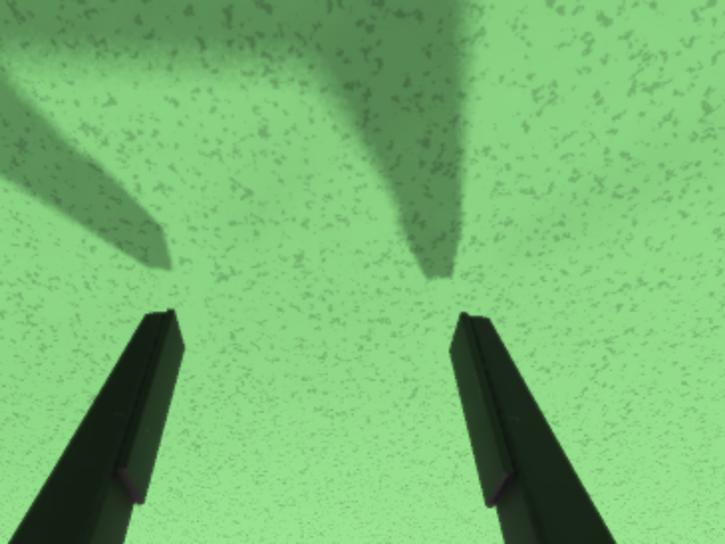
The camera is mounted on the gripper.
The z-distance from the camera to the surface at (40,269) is 12 cm.
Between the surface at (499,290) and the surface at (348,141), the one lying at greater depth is the surface at (499,290).
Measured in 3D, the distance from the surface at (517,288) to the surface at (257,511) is 16 cm.
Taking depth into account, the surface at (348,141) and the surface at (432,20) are 3 cm apart.
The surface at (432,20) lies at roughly 8 cm from the camera.
